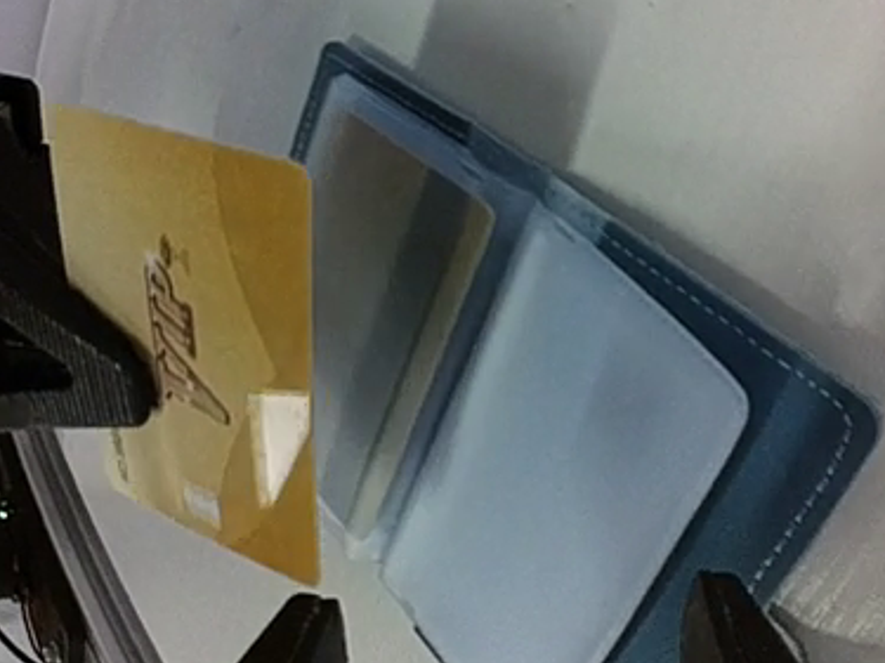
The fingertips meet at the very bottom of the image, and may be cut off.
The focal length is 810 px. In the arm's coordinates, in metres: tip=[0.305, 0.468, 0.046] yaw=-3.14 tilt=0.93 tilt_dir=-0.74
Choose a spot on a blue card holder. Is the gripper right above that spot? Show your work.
Blue card holder: at (558, 430)
Where the gripper would land: (646, 567)
Gap right in the image ≈ -0.021 m
Gap up in the image ≈ 0.020 m
Image right, in the arm's axes = (cos(yaw), sin(yaw)) = (cos(-3.14), sin(-3.14)) = (-1.000, -0.002)
Image up, in the arm's axes = (-sin(yaw), cos(yaw)) = (0.002, -1.000)
Move = gap right · image right + gap up · image up = -0.021 · (-1.000, -0.002) + 0.020 · (0.002, -1.000) = (0.021, -0.020) m
Target = tip + move = (0.305, 0.468) + (0.021, -0.020) = (0.326, 0.448) m
Length of the move = √(0.021² + (-0.020)²) = 0.029 m
Lined up (within 0.02 m)? 0.029 ≥ 0.02, so no
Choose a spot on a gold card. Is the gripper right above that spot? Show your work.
Gold card: at (187, 230)
Where the gripper would land: (646, 567)
Gap right in the image ≈ -0.051 m
Gap up in the image ≈ 0.054 m
Image right, in the arm's axes = (cos(yaw), sin(yaw)) = (cos(-3.14), sin(-3.14)) = (-1.000, -0.002)
Image up, in the arm's axes = (-sin(yaw), cos(yaw)) = (0.002, -1.000)
Move = gap right · image right + gap up · image up = -0.051 · (-1.000, -0.002) + 0.054 · (0.002, -1.000) = (0.051, -0.054) m
Target = tip + move = (0.305, 0.468) + (0.051, -0.054) = (0.356, 0.414) m
Length of the move = √(0.051² + (-0.054)²) = 0.074 m
Lined up (within 0.02 m)? 0.074 ≥ 0.02, so no
